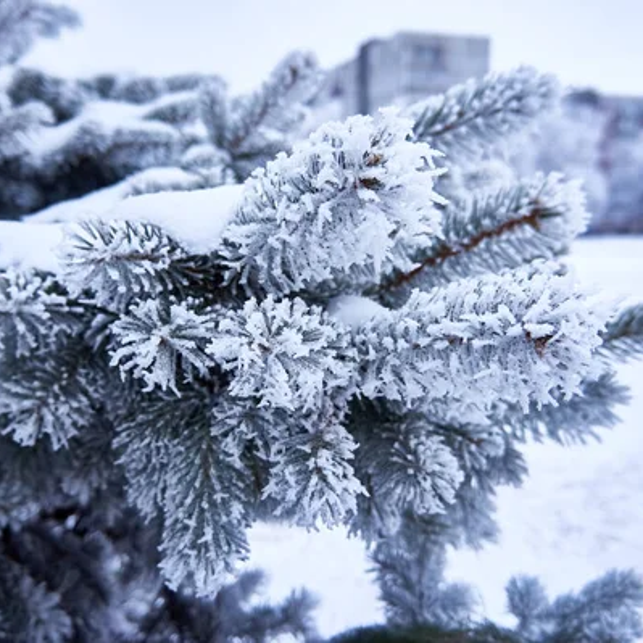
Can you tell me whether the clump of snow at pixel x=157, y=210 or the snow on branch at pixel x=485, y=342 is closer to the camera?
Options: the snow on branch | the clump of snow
the snow on branch
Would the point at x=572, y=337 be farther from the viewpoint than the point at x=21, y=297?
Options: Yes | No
No
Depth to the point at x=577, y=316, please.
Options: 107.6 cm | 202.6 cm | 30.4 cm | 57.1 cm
30.4 cm
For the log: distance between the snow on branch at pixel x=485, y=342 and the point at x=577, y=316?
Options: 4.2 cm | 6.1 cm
4.2 cm
